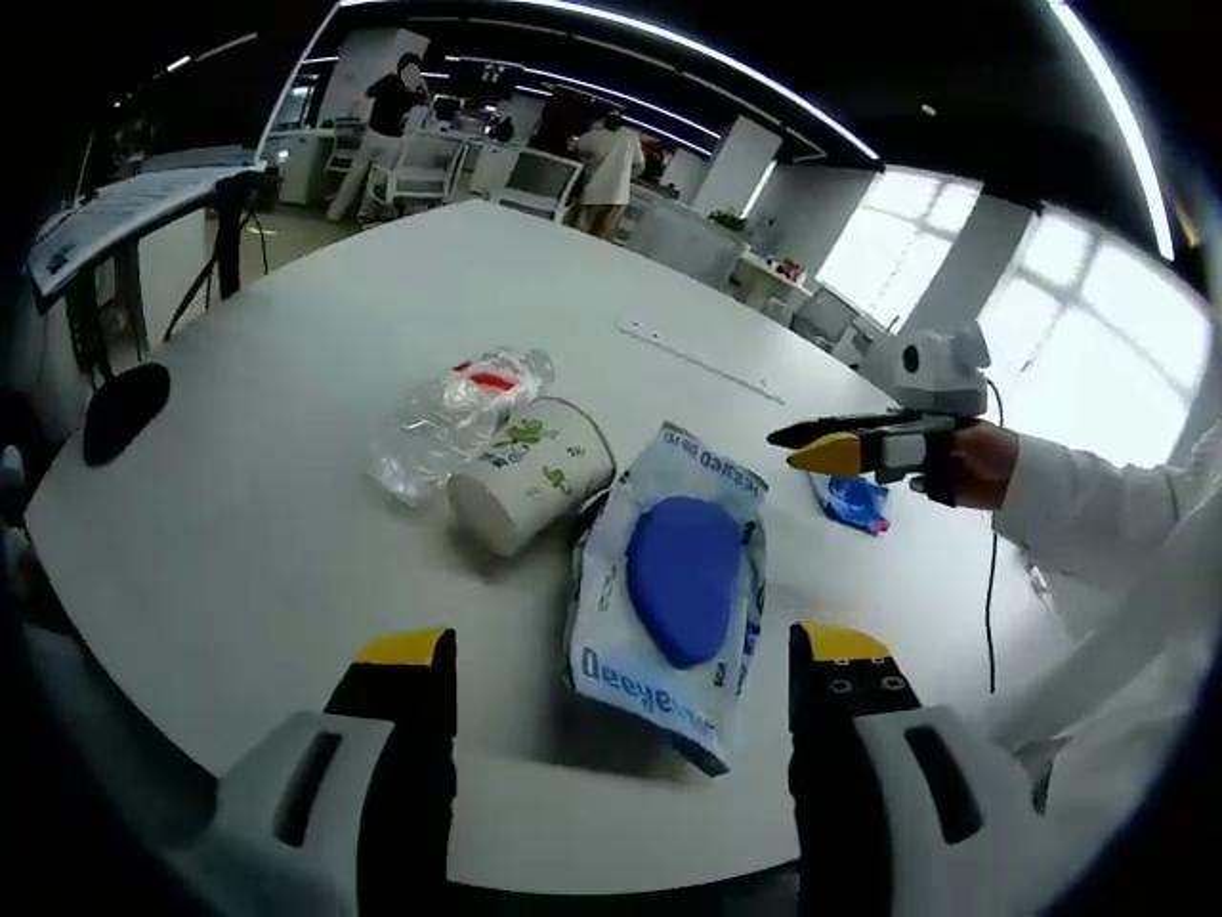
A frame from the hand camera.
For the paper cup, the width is 0.054m.
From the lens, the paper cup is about 0.211m away.
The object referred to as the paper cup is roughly 0.096m long.
